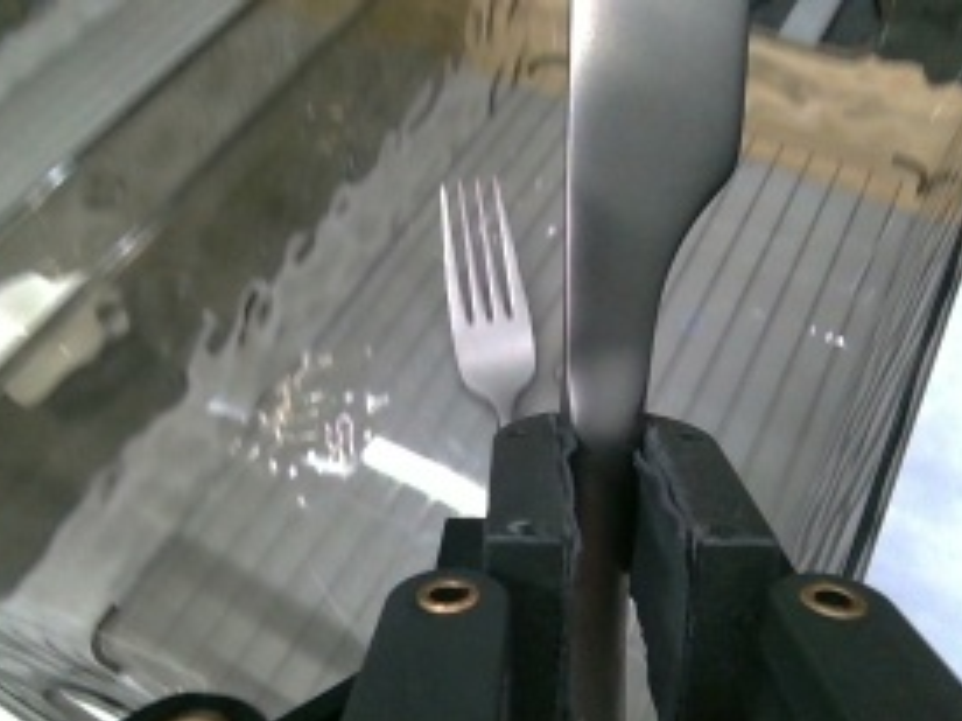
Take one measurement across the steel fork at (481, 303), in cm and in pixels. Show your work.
Real size ≈ 2.5 cm
Edges: (447, 308), (527, 297)
Size in the image = √((527 − 447)² + (308 − 297)²) = 81 px
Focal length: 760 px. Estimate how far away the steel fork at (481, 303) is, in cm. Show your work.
Depth = focal length × real size / size in the image = 760 × 2.5 / 81 = 23.5 cm
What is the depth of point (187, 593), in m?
0.198
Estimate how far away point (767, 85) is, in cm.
25.0
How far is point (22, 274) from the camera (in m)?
0.166
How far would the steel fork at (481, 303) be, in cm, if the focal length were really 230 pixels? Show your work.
Depth = focal length × real size / size in the image = 230 × 2.5 / 81 = 7.1 cm
